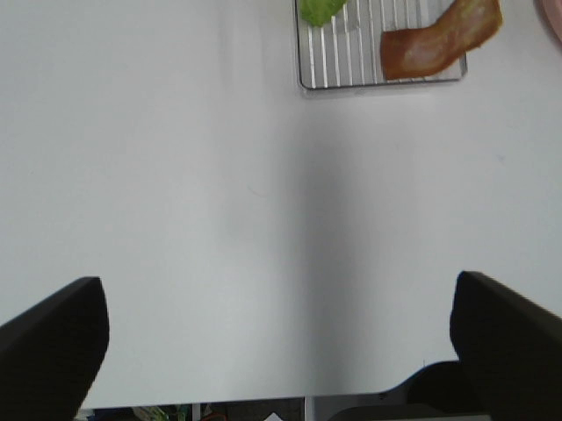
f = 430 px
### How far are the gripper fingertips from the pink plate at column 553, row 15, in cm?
roughly 39.1 cm

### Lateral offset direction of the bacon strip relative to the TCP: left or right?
My answer: right.

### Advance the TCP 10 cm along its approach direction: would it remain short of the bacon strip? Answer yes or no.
Yes

